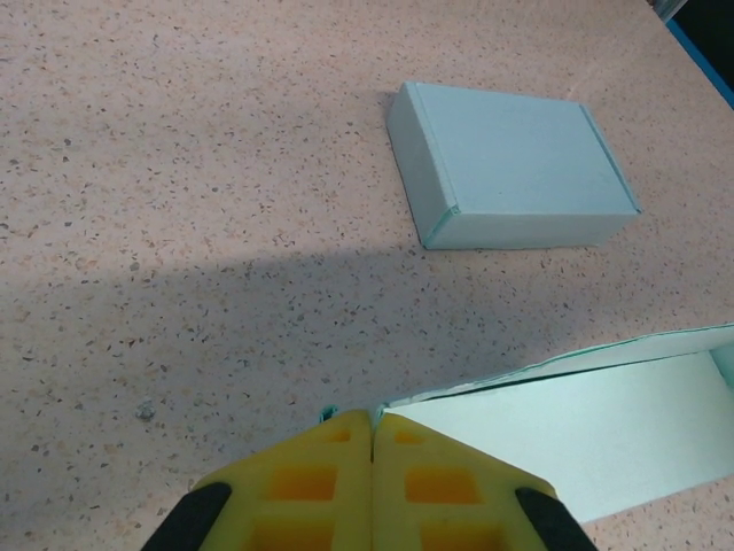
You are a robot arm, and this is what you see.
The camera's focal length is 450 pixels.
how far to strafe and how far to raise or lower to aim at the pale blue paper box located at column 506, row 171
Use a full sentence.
Getting the TCP in line with the pale blue paper box located at column 506, row 171 takes 81 mm to the right and 4 mm up.
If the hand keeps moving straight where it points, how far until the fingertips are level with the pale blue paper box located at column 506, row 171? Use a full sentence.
Ignoring sideways offset, the pale blue paper box located at column 506, row 171 is ahead of the fingertips along the tool axis by 209 mm.
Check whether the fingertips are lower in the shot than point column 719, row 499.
No.
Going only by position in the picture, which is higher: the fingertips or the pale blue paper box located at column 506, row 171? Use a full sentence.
In the picture, the pale blue paper box located at column 506, row 171 appears higher than the fingertips.
